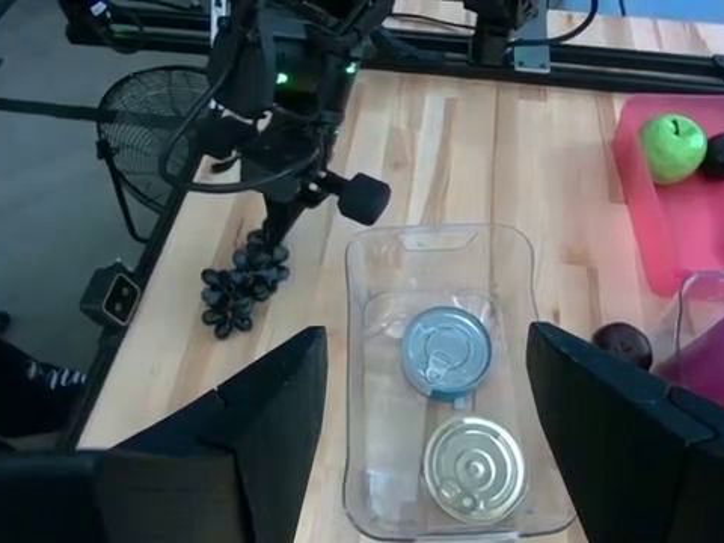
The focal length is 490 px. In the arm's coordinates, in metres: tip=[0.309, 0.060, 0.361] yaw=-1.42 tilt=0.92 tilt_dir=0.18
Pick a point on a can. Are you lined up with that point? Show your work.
Can: at (475, 477)
Where the gripper would land if lowered vertically: (425, 519)
Offset right in the image ≈ 0.041 m
Offset up in the image ≈ 0.026 m
Image right, in the arm's axes = (cos(yaw), sin(yaw)) = (cos(-1.42), sin(-1.42)) = (0.150, -0.989)
Image up, in the arm's axes = (-sin(yaw), cos(yaw)) = (0.989, 0.150)
Move = offset right × image right + offset up × image up = 0.041 × (0.150, -0.989) + 0.026 × (0.989, 0.150) = (0.032, -0.037) m
Goal = tip + move = (0.309, 0.060) + (0.032, -0.037) = (0.341, 0.023) m
Length of the move = √(0.032² + (-0.037)²) = 0.049 m
Lined up (within 0.02 m)? 0.049 ≥ 0.02, so no
